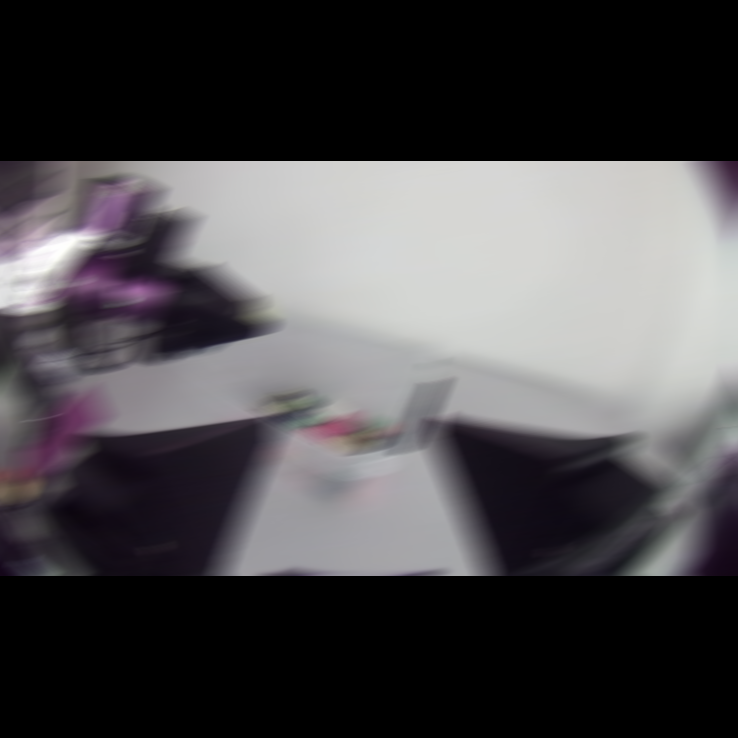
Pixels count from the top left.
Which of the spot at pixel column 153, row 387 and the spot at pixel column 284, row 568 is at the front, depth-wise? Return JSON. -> {"value": "spot at pixel column 284, row 568"}
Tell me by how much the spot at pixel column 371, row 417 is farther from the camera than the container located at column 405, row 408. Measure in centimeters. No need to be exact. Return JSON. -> {"value_cm": 17}
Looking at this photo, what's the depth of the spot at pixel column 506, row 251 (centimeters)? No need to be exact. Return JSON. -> {"value_cm": 42}
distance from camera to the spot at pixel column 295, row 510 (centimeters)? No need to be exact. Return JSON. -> {"value_cm": 29}
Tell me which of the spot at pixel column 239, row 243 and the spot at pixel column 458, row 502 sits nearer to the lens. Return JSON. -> {"value": "spot at pixel column 458, row 502"}
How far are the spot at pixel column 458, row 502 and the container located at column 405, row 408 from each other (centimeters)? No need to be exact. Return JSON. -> {"value_cm": 20}
